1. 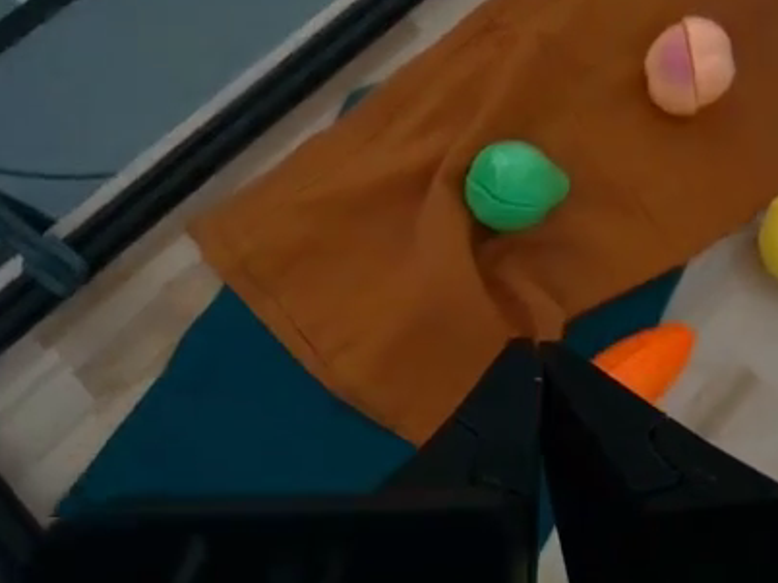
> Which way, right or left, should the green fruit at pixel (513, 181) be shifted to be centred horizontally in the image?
Left
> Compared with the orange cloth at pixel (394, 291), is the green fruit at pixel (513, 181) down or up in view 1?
Up
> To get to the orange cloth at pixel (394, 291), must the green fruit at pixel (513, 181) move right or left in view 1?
Left
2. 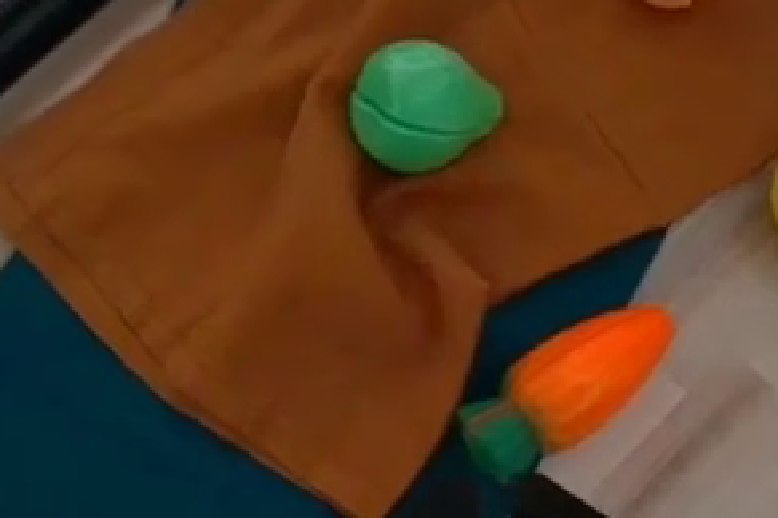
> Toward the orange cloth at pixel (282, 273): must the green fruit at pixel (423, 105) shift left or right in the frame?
Left
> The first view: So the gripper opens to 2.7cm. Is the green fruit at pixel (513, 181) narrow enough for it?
No
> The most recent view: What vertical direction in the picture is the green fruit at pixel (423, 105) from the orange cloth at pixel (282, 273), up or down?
Up
